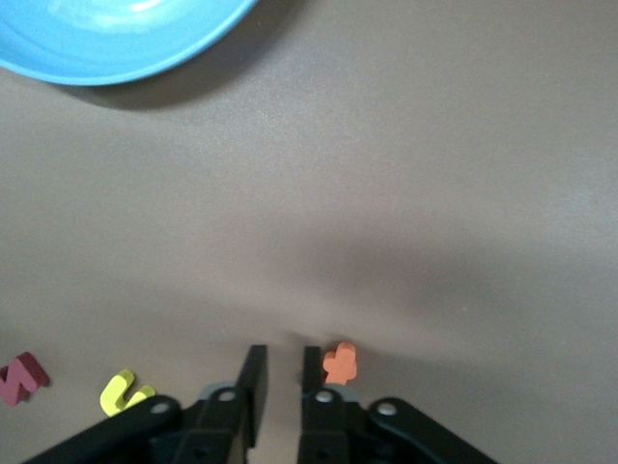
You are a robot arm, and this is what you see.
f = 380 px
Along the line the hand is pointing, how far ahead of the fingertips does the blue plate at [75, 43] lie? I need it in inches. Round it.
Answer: roughly 1 inch
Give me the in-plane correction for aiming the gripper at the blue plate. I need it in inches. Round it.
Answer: left: 4 inches, then up: 6 inches
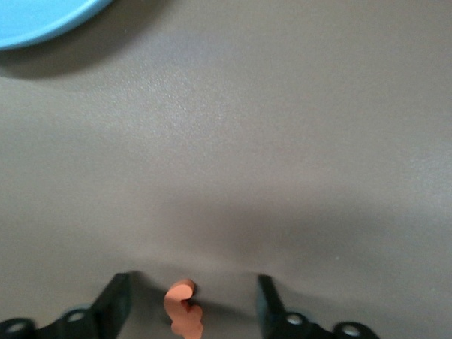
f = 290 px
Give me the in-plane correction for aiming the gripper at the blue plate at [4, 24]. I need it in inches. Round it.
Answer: left: 4 inches, then up: 6 inches
